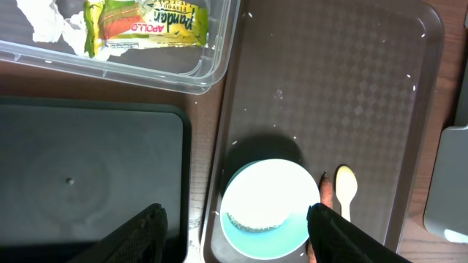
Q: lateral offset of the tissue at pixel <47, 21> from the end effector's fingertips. Left: 18.5 cm
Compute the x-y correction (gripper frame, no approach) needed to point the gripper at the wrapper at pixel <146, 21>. Left: 9.2 cm, up: 6.7 cm
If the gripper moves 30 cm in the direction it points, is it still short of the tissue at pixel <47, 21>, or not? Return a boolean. False
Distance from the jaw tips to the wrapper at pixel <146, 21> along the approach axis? 19.9 cm
